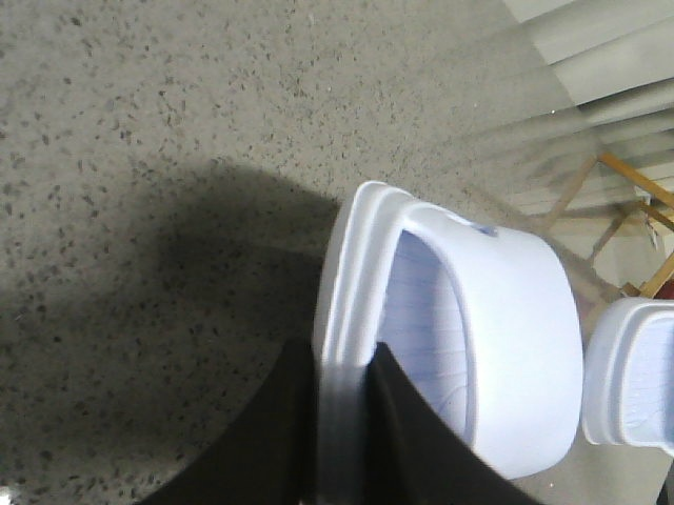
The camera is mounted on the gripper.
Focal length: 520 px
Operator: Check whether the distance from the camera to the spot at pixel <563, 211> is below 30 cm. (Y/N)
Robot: N
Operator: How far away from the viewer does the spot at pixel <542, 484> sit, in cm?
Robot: about 43.3 cm
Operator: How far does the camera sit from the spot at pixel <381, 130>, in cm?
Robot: about 29.9 cm
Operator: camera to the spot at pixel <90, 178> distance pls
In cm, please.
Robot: about 15.1 cm
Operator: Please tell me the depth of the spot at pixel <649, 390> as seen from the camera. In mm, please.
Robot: about 322 mm
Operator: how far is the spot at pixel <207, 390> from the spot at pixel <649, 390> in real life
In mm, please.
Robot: about 282 mm
